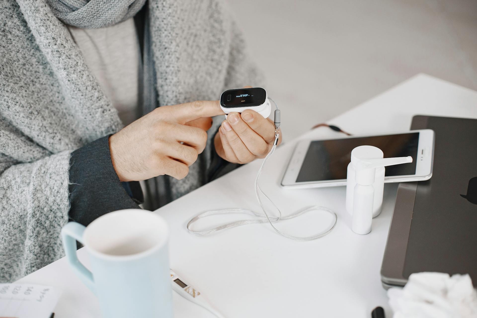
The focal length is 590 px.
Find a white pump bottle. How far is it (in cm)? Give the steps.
Position in the image: (368, 190)
Opposite edges: (354, 231), (381, 158)
Size in the image = √((381 - 354)² + (231 - 158)²) = 78 px
Actual size ≈ 9.6 cm
Depth = focal length × actual size / size in the image = 590 × 9.6 / 78 = 72.6 cm
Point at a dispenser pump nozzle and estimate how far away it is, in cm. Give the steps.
Position in the image: (371, 166)
Opposite edges: (356, 175), (410, 156)
Size in the image = √((410 - 356)² + (175 - 156)²) = 57 px
Actual size ≈ 6.9 cm
Depth = focal length × actual size / size in the image = 590 × 6.9 / 57 = 71.4 cm
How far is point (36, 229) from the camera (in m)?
0.816
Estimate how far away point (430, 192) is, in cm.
76.0
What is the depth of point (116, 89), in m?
0.981
